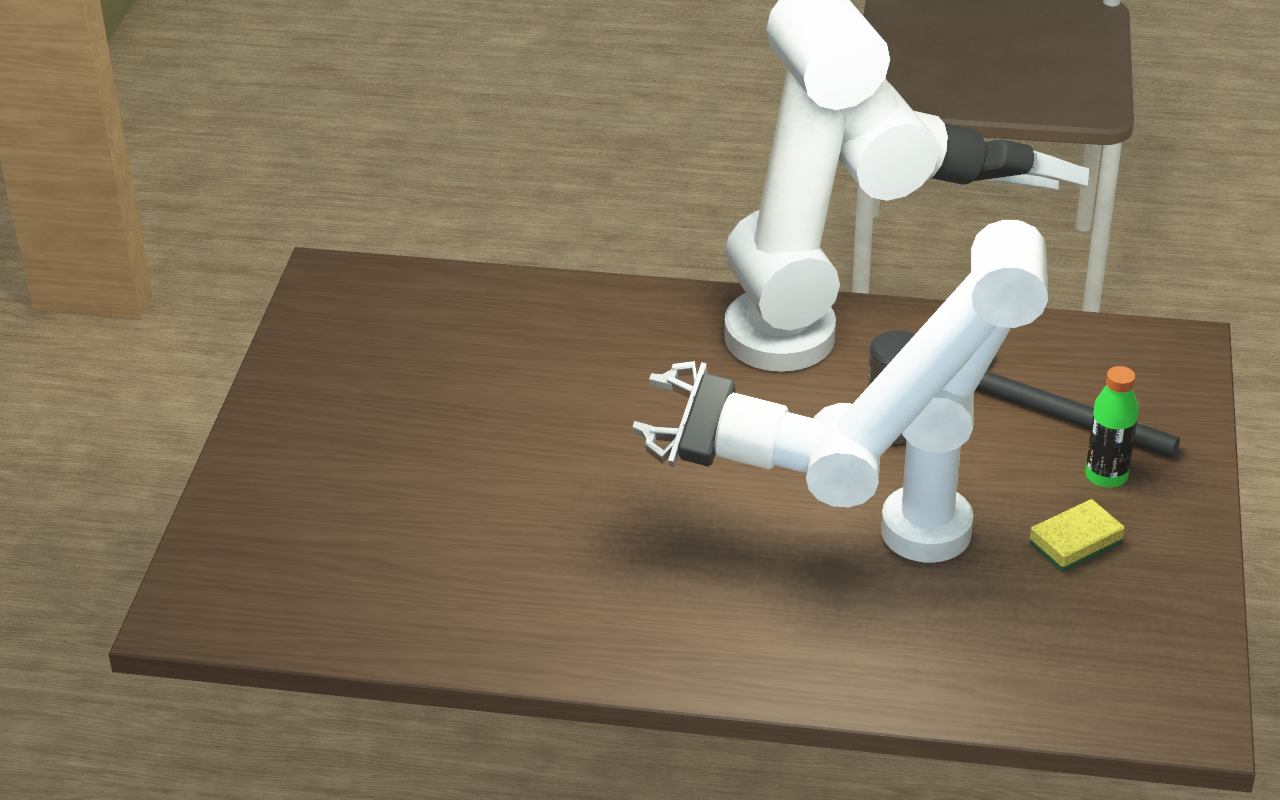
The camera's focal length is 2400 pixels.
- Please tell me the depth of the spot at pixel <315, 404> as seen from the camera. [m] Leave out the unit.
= 2.82
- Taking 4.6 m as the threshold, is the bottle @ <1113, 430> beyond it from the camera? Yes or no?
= No.
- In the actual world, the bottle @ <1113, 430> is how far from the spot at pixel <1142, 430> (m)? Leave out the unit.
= 0.10
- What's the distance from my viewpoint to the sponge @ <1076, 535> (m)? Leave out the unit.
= 2.59
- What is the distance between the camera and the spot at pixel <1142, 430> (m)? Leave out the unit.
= 2.72
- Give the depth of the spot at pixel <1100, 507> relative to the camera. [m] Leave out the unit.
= 2.62
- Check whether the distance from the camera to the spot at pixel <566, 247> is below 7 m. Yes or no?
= Yes.
